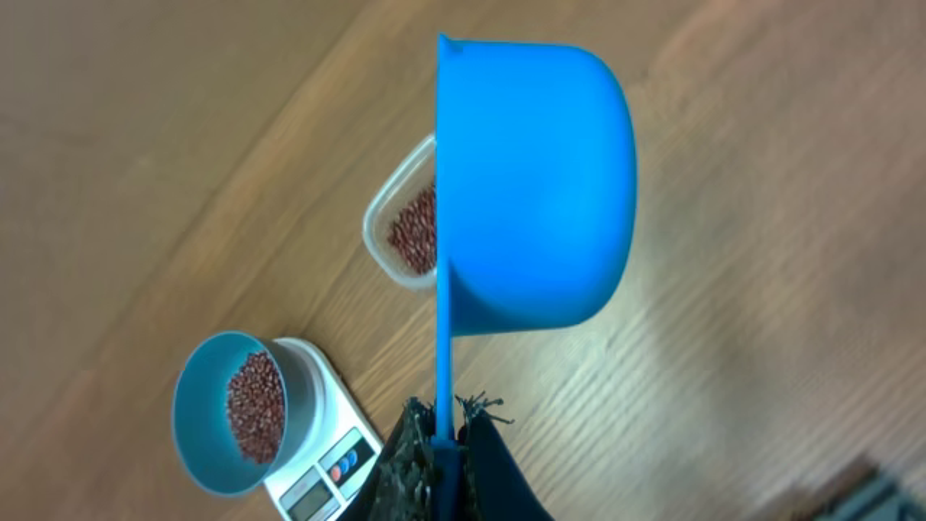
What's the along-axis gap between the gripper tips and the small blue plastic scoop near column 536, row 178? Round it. About 2 cm
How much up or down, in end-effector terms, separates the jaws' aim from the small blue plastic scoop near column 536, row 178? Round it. 5 cm up
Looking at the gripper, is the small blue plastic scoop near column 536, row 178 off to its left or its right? Right
